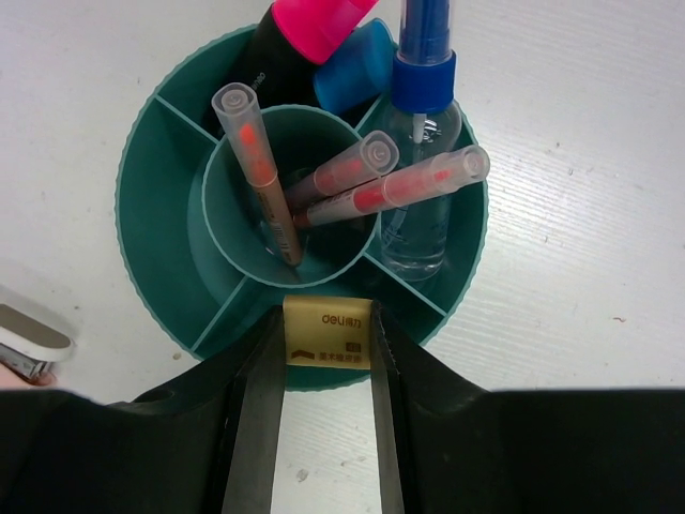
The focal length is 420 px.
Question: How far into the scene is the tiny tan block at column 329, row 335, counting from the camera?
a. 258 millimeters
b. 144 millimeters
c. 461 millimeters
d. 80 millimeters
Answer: b

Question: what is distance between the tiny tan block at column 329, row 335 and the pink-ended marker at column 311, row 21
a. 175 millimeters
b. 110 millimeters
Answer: b

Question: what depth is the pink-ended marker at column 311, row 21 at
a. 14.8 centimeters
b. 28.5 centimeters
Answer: a

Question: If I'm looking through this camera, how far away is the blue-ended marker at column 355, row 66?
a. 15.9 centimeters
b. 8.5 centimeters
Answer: a

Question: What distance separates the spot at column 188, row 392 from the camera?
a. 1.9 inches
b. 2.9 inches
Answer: b

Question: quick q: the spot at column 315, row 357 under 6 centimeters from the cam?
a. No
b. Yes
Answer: a

